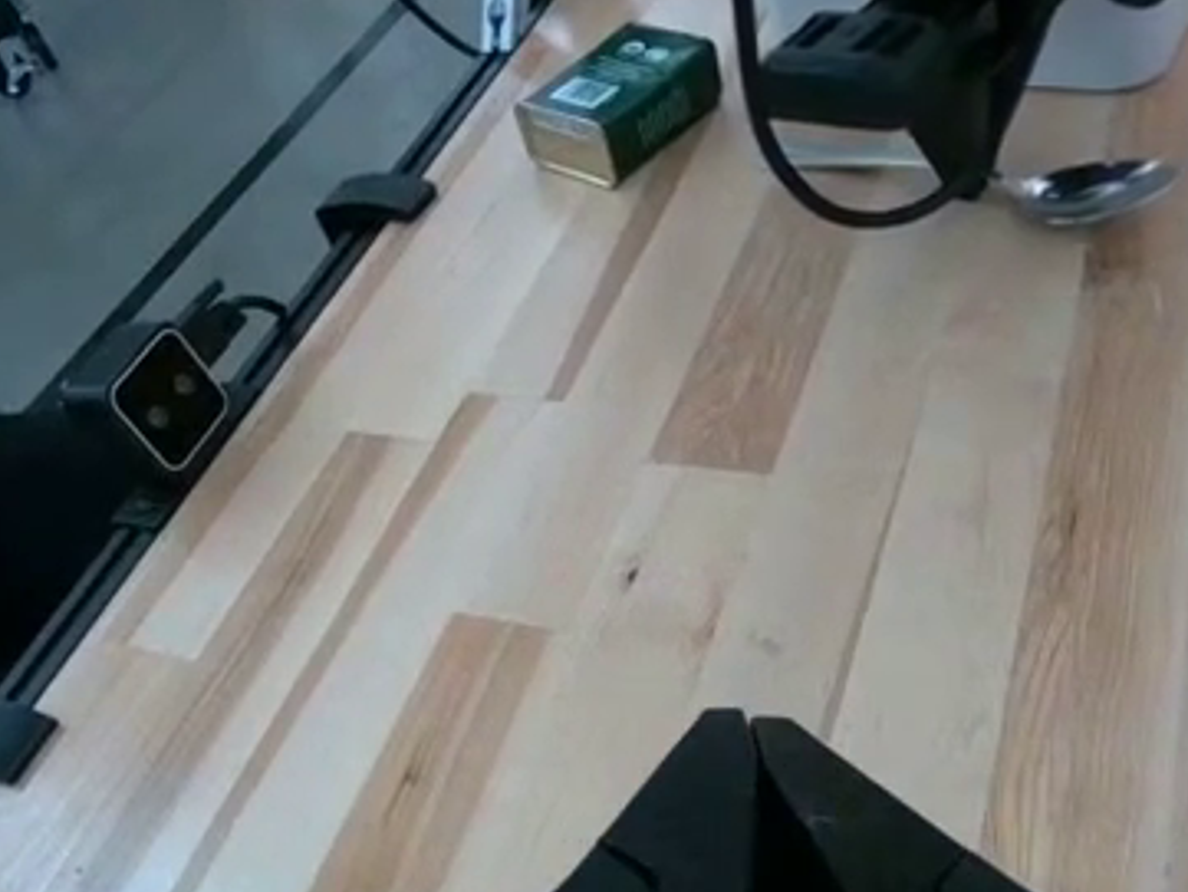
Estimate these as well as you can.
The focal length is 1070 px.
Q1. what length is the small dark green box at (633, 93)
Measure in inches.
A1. 3.7in

